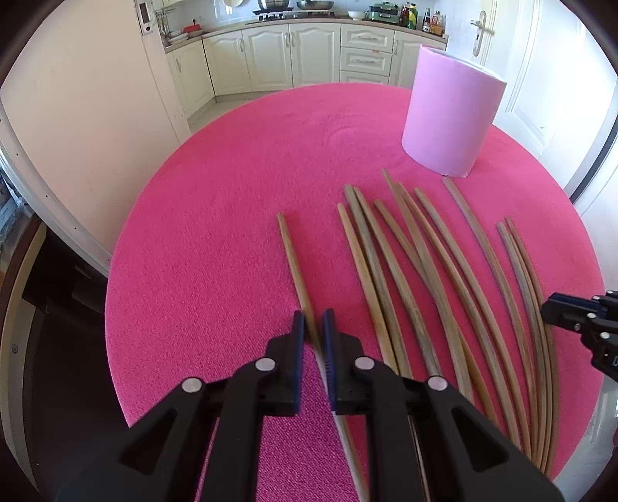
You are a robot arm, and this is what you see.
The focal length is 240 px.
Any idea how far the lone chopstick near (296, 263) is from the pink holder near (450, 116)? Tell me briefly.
About 16.8 centimetres.
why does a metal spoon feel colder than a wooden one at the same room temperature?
metal conducts heat away from your hand faster than wood does.
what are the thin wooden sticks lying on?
the round tabletop
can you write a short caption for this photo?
a robot gripper reaches over a table scattered with thin sticks, with a kitchen behind.
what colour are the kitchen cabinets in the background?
white or cream
